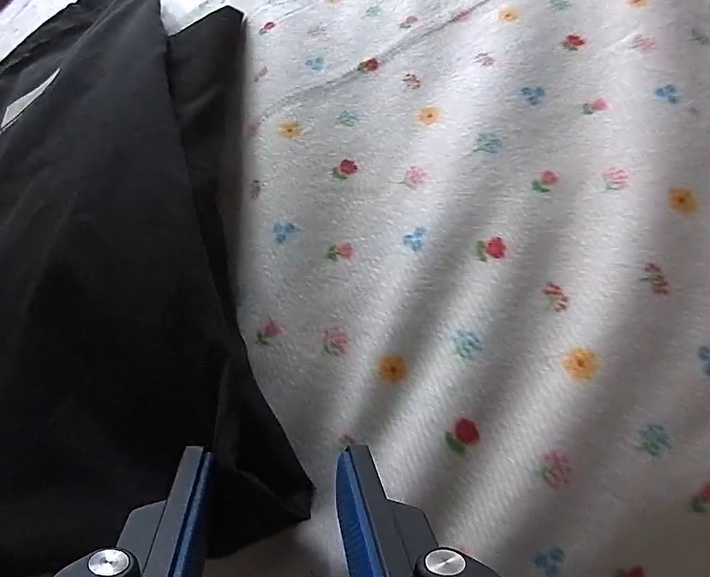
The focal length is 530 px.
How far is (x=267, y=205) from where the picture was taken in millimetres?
140

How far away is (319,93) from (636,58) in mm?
93

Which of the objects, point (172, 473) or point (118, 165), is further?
point (118, 165)

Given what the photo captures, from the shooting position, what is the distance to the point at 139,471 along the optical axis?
11.7cm

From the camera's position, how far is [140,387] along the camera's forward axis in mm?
124

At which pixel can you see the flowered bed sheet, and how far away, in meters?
(567,167), 0.110 meters

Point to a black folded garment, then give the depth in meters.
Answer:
(9,272), 0.152 meters

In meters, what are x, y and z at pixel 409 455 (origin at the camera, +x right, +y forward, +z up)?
(0.011, 0.100, -0.033)

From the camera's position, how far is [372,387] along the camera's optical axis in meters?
0.108

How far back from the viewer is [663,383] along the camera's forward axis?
8.6 centimetres

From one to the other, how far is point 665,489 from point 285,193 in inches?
4.51

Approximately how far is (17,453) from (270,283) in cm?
9.1

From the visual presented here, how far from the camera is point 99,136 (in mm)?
166

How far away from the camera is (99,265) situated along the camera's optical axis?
0.451 feet

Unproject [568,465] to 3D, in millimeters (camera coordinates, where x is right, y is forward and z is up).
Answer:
(40, 88, -31)

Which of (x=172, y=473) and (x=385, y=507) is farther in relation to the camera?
(x=172, y=473)

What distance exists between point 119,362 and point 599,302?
0.380 feet

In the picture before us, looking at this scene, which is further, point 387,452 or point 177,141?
point 177,141

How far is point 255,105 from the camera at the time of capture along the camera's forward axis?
0.162m
